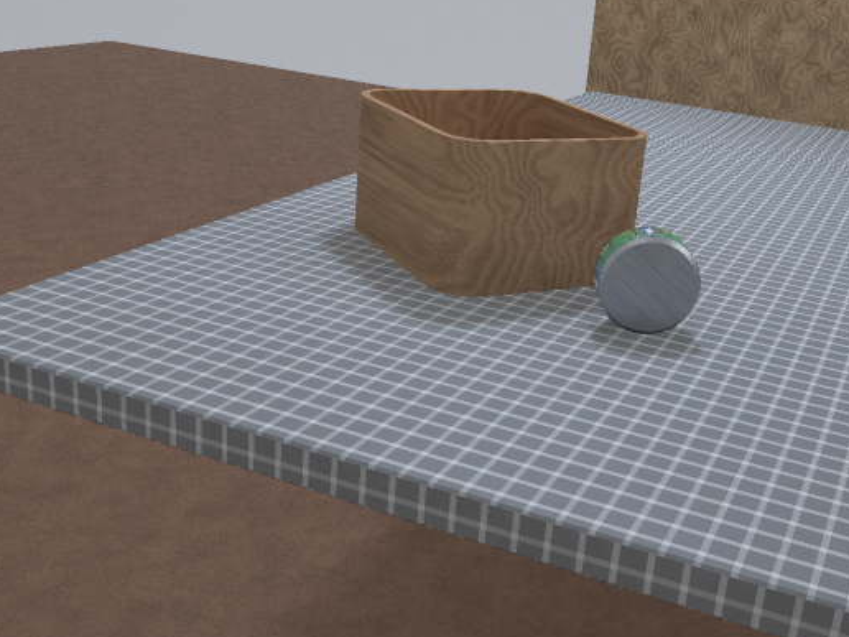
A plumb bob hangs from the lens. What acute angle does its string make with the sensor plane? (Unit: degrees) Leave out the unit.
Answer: 21
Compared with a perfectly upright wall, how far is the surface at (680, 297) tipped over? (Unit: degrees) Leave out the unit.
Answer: 0
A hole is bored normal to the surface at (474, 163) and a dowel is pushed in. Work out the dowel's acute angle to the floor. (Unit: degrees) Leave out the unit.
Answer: 0
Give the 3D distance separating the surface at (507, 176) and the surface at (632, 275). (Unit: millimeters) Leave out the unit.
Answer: 139
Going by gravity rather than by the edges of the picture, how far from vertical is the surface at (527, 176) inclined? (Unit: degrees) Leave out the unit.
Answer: 0
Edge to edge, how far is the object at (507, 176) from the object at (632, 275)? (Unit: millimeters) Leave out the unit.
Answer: 70
